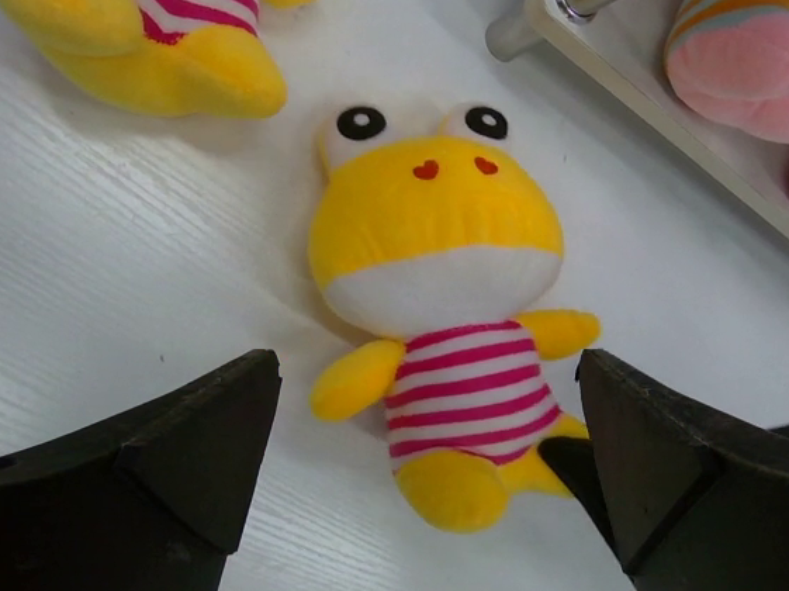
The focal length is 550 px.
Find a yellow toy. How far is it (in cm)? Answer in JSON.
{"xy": [435, 242], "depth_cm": 22.3}
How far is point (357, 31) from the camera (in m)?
0.284
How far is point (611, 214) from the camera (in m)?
0.380
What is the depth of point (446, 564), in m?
0.326
